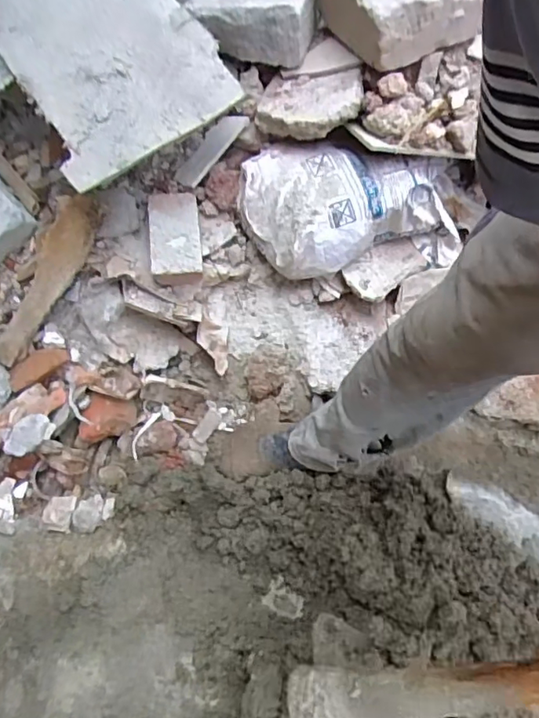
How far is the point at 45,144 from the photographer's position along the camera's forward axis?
0.98 meters

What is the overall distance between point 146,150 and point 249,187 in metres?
0.20

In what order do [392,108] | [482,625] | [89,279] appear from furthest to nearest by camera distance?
[89,279], [392,108], [482,625]

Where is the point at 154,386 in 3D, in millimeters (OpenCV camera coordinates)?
(-198, 47, 970)

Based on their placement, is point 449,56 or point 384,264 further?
point 384,264

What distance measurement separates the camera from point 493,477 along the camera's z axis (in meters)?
1.00

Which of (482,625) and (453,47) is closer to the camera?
(482,625)

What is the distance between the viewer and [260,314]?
1.02 m

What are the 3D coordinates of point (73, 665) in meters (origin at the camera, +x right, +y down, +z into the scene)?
(-0.283, 0.441, 0.838)

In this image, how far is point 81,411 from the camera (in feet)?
3.12

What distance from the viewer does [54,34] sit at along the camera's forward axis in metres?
0.83

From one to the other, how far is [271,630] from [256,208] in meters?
0.68

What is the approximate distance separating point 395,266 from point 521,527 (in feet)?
1.63

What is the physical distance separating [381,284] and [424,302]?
1.262 ft

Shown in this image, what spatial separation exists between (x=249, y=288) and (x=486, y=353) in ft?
1.73

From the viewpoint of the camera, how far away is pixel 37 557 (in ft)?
2.91

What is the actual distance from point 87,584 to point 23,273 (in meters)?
0.52

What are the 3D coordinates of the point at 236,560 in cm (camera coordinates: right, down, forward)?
(-5.3, 32.6, 93.2)

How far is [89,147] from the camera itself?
31.74 inches

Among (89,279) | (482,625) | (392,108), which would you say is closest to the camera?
(482,625)

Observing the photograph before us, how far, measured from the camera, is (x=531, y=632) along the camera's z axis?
0.79 m

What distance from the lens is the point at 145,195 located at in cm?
97.1

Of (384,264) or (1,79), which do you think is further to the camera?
(384,264)
